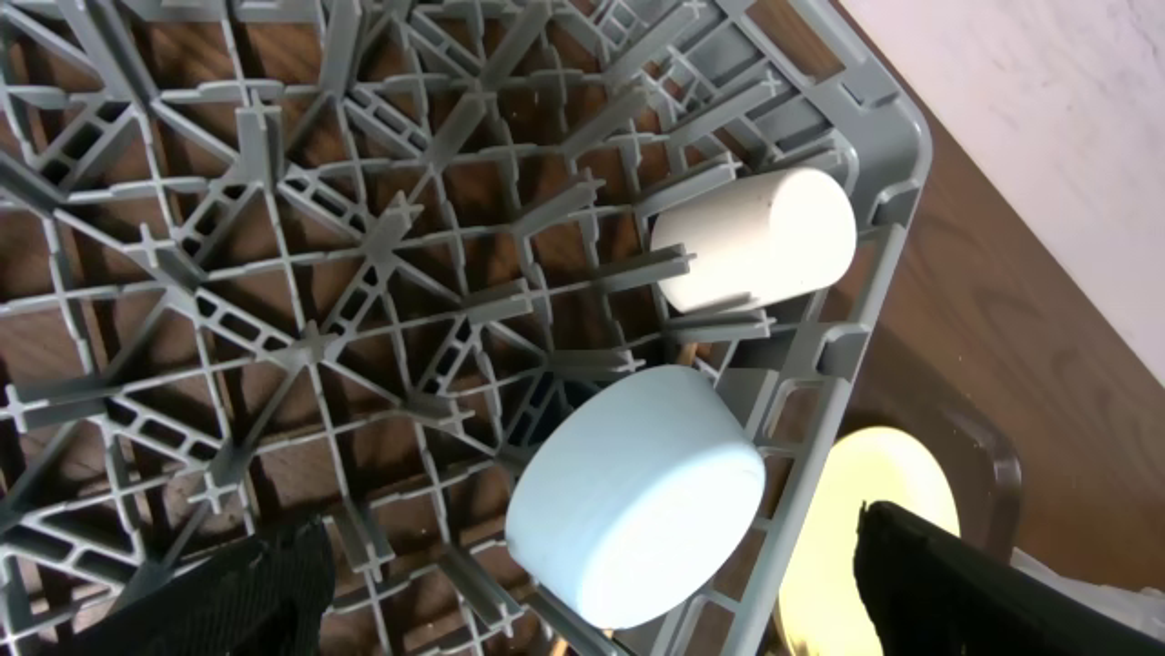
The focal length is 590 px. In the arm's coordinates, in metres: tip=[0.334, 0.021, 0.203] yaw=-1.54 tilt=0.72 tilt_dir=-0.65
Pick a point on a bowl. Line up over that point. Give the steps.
Bowl: pixel (634, 492)
Where the gripper would land: (375, 432)
Gap right in the image ~ 0.072 m
Gap up in the image ~ -0.015 m
Image right, in the arm's axes = (cos(yaw), sin(yaw)) = (cos(-1.54), sin(-1.54)) = (0.031, -1.000)
Image up, in the arm's axes = (-sin(yaw), cos(yaw)) = (1.000, 0.031)
Move = gap right * image right + gap up * image up = 0.072 * (0.031, -1.000) + (-0.015) * (1.000, 0.031) = (-0.013, -0.072) m
Goal = tip + move = (0.334, 0.021) + (-0.013, -0.072) = (0.321, -0.051) m
Distance to move = sqrt((-0.013)**2 + (-0.072)**2) = 0.073 m
Lined up before the move (within 0.02 m)? 0.073 >= 0.02, so no
